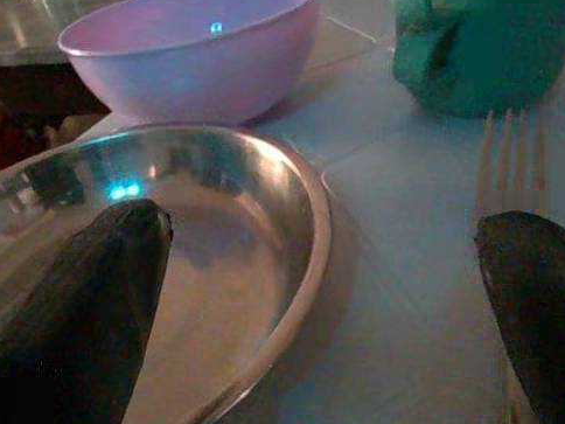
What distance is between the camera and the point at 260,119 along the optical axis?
25.4 centimetres

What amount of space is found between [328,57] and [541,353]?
26.5 cm

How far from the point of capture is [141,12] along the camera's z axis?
0.29 metres

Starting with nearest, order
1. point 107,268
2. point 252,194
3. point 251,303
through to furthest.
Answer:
point 107,268
point 251,303
point 252,194

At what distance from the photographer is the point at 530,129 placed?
201mm

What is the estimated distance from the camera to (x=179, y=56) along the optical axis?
19.2cm

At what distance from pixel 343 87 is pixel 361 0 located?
178 mm

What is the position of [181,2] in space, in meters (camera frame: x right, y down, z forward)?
(-0.064, -0.133, 0.296)

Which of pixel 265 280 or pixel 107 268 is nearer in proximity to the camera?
pixel 107 268

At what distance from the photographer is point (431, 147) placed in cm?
20.5

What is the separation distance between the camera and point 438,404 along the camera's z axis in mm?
114

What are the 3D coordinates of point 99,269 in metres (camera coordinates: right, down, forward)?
(-0.027, 0.009, 0.070)

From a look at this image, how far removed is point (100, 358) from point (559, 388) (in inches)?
2.76

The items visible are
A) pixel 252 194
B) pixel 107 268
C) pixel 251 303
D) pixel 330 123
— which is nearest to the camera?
pixel 107 268

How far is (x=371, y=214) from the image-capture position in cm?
17.6

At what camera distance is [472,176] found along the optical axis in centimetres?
18.3

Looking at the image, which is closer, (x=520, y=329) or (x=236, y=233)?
(x=520, y=329)

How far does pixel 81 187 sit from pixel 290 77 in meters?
0.11

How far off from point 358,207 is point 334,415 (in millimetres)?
84

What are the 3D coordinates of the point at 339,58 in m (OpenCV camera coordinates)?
(0.037, -0.100, 0.307)

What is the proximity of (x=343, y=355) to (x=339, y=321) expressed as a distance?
0.01 metres

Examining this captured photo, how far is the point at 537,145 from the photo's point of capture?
192 mm

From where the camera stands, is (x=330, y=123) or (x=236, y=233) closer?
(x=236, y=233)
